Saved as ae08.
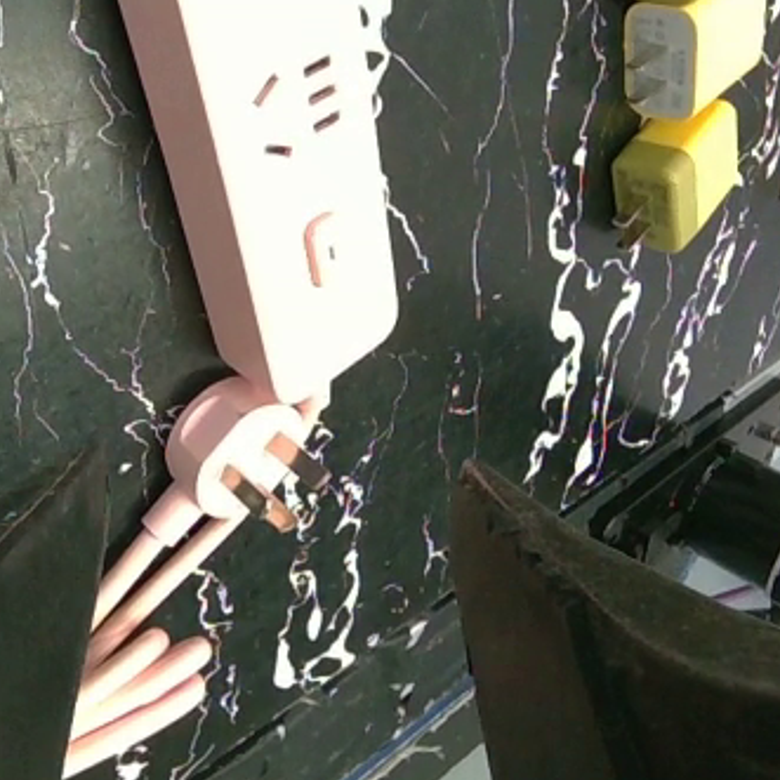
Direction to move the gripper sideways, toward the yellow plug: right.
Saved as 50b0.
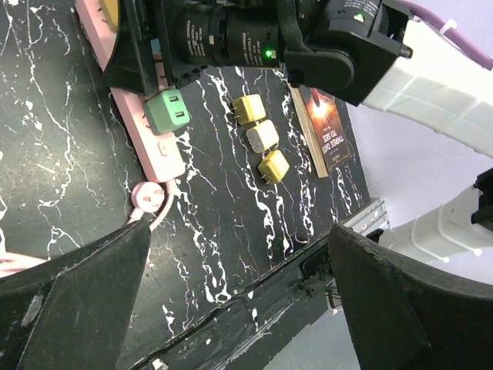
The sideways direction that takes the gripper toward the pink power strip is left.
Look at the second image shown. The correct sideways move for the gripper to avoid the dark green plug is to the right.
